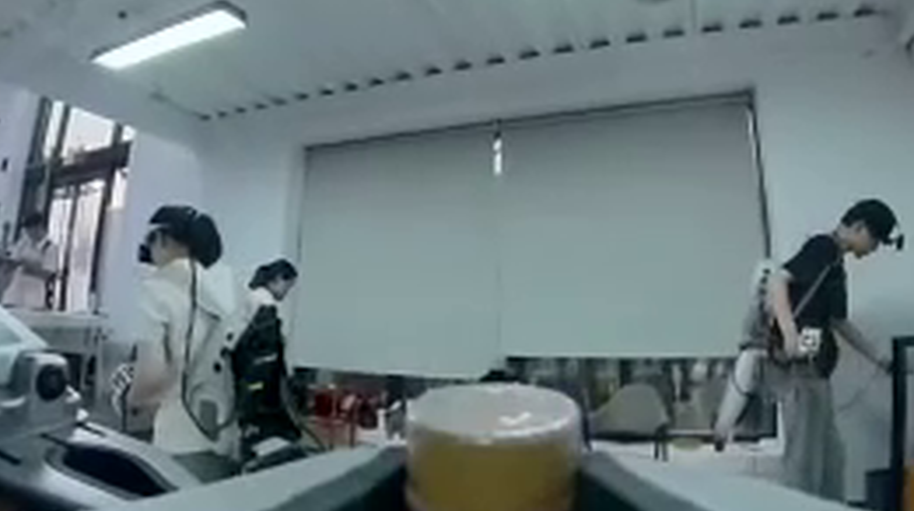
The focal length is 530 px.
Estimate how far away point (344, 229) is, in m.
4.363
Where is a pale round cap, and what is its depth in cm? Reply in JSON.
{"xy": [488, 453], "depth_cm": 9.2}
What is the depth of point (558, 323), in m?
3.644
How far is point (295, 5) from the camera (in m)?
3.134
